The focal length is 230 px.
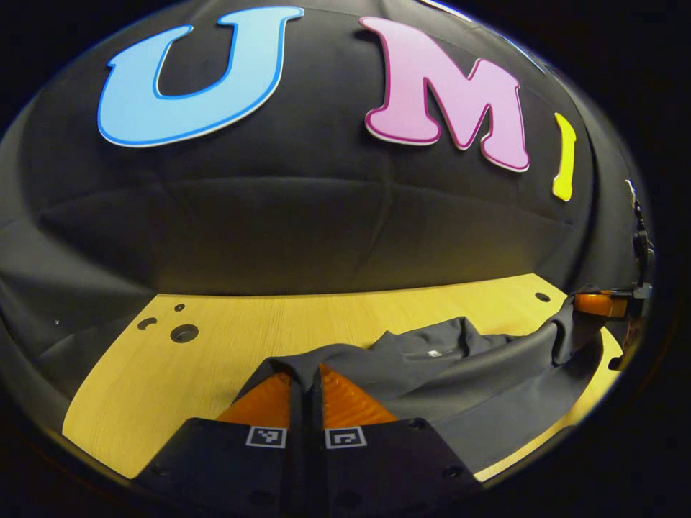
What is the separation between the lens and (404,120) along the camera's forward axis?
0.867ft

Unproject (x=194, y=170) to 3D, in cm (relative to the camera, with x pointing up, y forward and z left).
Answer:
(14.3, 24.5, 20.1)

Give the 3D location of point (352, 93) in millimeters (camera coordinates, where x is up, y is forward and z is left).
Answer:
(248, 231, -22)

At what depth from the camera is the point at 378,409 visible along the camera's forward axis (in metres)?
0.087

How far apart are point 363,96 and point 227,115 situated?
17.9 cm

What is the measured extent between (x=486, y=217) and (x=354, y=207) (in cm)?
27.6

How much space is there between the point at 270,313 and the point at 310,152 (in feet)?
1.002

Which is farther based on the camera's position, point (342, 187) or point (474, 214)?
point (474, 214)

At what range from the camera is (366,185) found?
31.9 centimetres

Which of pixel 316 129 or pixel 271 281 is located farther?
pixel 271 281

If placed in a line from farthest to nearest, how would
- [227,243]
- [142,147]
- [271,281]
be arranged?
[271,281] → [227,243] → [142,147]

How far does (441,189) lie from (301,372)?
357 millimetres

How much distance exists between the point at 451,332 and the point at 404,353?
10.7cm

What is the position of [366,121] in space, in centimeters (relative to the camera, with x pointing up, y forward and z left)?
(20.9, 26.0, -3.7)

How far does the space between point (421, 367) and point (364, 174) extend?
0.304 meters

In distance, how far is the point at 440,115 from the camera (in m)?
0.266

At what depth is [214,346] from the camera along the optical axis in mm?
286

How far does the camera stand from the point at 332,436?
0.061 metres

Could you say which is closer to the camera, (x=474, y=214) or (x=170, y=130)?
(x=170, y=130)

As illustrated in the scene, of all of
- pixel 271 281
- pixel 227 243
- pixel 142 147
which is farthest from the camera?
pixel 271 281

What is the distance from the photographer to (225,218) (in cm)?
30.5

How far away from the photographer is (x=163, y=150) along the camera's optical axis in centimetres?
20.8

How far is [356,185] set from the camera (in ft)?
1.038
